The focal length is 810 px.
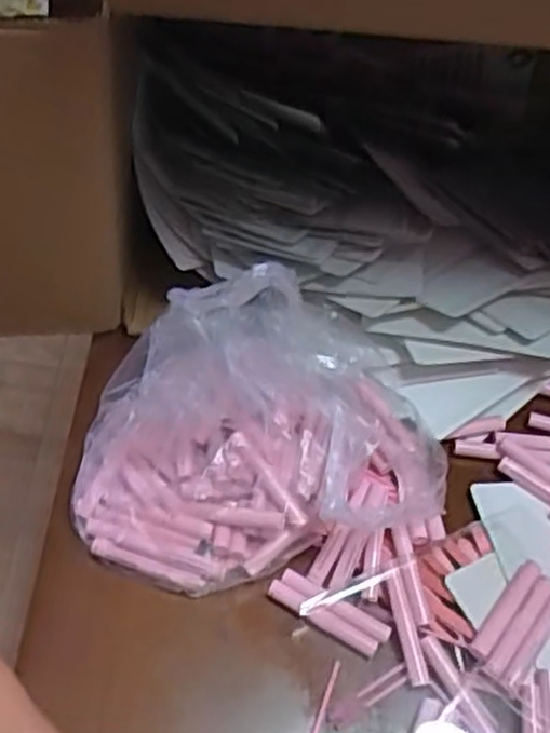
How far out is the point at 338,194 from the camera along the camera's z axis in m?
0.691

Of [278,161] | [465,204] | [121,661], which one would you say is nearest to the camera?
[121,661]

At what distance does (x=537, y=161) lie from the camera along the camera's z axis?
0.788 m

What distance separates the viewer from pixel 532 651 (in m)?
0.600

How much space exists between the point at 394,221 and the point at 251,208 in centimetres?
12.5

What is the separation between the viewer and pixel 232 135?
666 mm

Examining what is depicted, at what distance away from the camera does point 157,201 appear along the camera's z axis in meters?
0.710

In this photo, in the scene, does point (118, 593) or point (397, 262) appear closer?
point (118, 593)

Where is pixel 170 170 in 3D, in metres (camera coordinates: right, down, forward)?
(-0.091, -0.170, 0.684)

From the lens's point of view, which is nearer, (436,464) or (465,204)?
(436,464)

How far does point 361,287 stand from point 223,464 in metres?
0.207

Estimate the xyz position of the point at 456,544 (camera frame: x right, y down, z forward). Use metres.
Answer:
(0.141, 0.139, 0.654)

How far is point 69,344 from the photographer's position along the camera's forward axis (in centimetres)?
165.1

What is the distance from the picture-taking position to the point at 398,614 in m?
0.615

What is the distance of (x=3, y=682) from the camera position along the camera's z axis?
431 mm

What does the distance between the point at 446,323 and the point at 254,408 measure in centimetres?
19.3

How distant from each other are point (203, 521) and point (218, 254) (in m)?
0.232

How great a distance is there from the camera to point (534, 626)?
61.0 centimetres

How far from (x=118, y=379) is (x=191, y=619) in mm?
201

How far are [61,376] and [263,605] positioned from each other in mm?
1119

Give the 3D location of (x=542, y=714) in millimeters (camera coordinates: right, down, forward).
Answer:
(183, 238, 586)

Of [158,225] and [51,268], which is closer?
[51,268]

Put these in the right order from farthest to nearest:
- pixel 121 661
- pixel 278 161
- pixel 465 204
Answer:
pixel 465 204 > pixel 278 161 > pixel 121 661
